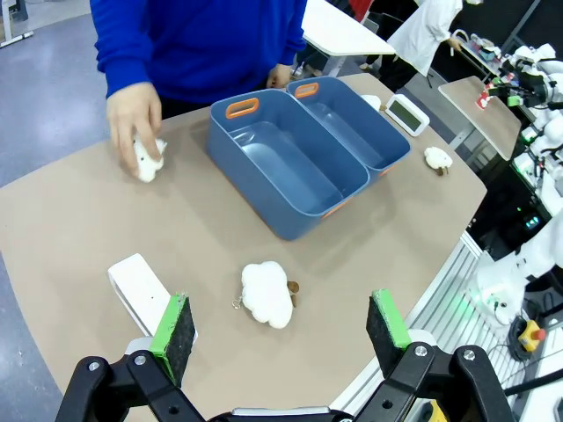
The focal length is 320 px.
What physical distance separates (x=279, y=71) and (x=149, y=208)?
1.790ft

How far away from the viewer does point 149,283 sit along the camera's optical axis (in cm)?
36.0

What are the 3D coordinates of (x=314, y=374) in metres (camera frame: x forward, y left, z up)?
(0.432, -0.049, -0.236)

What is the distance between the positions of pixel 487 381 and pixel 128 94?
533 mm

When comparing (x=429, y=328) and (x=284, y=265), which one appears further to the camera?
(x=429, y=328)

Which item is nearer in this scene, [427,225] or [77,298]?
[77,298]

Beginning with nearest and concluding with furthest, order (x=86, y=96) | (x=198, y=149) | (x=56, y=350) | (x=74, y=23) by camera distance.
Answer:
(x=56, y=350), (x=198, y=149), (x=86, y=96), (x=74, y=23)

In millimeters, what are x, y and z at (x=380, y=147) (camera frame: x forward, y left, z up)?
(753, -246, 170)

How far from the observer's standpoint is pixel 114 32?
1.388ft

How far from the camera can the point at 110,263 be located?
1.380ft

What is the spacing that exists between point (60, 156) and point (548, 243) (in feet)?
6.946

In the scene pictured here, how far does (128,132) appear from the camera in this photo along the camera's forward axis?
0.445 meters

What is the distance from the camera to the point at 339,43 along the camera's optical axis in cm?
116.7

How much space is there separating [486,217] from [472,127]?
59.2cm

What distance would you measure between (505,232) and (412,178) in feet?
8.045

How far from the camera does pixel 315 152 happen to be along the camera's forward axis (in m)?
0.647

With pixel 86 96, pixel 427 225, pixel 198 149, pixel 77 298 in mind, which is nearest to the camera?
pixel 77 298

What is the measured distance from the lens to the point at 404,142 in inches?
27.63

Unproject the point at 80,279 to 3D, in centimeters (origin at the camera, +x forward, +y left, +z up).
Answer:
(39.1, 29.0, -9.1)

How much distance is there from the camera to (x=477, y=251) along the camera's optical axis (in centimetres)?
97.6

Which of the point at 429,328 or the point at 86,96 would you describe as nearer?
the point at 429,328

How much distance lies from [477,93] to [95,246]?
8.280ft

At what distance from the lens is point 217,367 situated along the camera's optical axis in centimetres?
39.6
